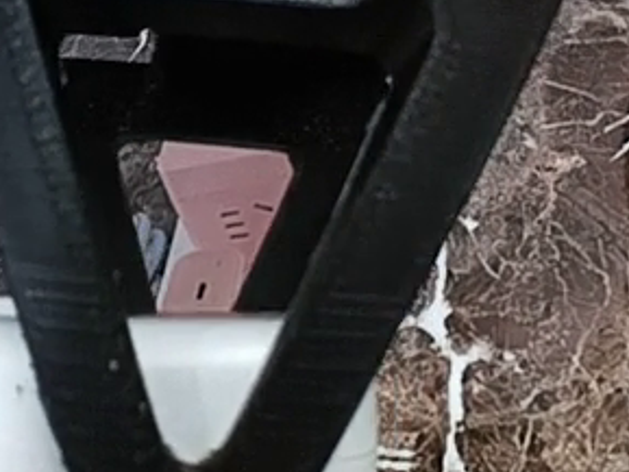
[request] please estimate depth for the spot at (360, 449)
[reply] 7.7 centimeters.
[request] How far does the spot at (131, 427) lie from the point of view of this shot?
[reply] 6.6 centimeters.
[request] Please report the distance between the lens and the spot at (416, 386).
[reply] 29.2 centimeters.
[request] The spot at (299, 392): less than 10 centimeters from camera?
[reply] Yes.
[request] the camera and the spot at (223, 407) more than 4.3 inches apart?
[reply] No.
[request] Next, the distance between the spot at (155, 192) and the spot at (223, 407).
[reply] 34.7 centimeters.
